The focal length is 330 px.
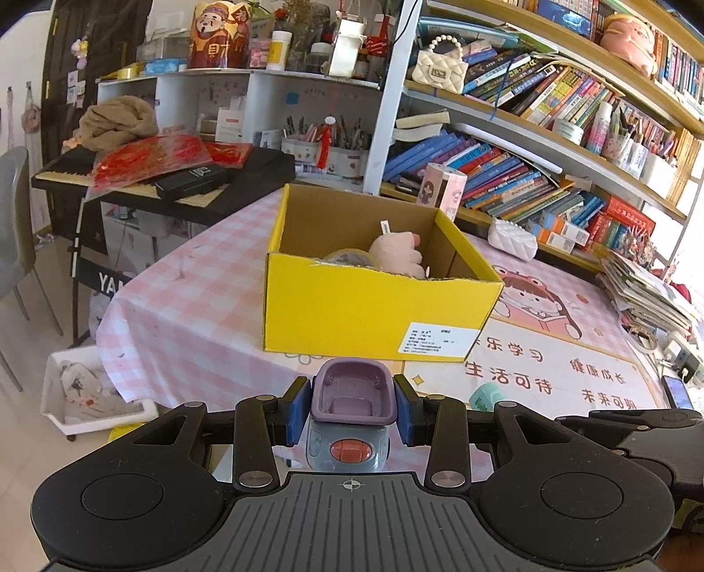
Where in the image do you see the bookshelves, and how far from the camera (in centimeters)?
[550,145], 70.7 centimeters

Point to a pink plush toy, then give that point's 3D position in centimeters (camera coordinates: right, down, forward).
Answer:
(398, 253), at (6.2, -6.9, 44.3)

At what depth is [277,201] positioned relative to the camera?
70.5cm

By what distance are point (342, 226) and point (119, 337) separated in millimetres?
373

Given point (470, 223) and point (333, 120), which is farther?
point (470, 223)

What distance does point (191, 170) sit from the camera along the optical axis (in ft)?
2.145

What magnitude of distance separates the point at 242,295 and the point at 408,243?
0.238 metres

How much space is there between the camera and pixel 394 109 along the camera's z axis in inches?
26.58

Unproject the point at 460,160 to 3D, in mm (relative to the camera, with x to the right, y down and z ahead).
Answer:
(281, -378, 778)

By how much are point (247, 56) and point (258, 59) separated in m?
0.084

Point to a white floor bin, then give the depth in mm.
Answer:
(88, 392), 866 mm

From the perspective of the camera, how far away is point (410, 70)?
653 millimetres

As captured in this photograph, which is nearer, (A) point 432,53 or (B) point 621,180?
(A) point 432,53

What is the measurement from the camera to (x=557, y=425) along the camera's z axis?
7.5 cm

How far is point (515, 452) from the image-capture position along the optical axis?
0.065 m

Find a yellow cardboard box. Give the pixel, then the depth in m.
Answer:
[370, 308], 0.315 m

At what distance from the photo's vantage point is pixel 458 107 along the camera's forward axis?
699 millimetres

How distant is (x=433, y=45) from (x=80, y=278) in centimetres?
143.3

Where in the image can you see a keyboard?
(59, 177)

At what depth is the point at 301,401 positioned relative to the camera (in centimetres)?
11.7

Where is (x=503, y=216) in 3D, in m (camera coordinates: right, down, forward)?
(0.416, -0.242, 0.823)

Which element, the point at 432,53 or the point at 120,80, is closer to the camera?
the point at 432,53
